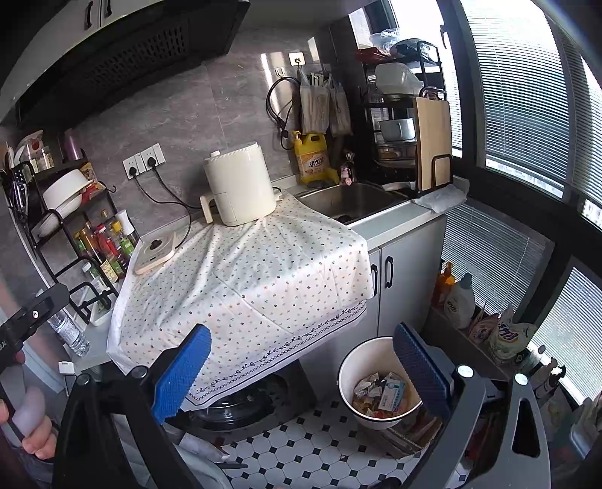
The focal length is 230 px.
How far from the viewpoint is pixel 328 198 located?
3.077ft

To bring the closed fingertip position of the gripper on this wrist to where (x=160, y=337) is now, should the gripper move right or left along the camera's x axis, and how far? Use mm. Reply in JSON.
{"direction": "left", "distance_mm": 325}

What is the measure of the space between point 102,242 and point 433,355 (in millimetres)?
939

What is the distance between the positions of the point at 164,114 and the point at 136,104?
14.6 centimetres

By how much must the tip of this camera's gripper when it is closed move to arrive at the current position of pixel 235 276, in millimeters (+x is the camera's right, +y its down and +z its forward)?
(-160, 8, 421)

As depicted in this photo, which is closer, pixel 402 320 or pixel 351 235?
pixel 351 235

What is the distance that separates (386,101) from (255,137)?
1.791ft

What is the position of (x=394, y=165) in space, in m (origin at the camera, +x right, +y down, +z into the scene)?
(0.344, -0.339, 0.748)

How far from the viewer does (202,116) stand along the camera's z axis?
733 mm

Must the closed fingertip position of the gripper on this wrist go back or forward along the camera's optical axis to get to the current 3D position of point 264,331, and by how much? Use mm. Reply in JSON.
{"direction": "forward", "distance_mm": 416}

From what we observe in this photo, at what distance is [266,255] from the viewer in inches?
23.40

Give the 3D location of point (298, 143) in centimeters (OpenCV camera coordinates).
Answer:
(-0.7, -47.9, 88.4)

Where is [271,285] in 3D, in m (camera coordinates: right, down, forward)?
(-0.065, 0.060, 0.505)

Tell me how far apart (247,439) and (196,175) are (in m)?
1.32

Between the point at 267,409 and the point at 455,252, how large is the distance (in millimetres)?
1040

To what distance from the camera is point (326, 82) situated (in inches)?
30.34

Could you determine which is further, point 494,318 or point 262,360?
point 494,318

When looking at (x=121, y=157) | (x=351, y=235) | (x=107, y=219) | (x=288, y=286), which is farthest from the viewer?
(x=107, y=219)

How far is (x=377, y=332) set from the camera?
2.783ft

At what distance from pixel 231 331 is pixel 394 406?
0.53m

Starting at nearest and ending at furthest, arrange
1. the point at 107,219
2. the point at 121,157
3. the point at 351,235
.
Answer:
the point at 351,235, the point at 121,157, the point at 107,219

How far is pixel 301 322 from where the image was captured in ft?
1.91

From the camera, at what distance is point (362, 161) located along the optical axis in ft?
2.98

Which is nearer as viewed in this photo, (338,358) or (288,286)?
(288,286)

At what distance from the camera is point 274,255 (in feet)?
1.93

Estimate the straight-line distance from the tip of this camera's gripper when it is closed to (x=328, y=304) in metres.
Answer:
0.48

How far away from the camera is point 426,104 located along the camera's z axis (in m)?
0.50
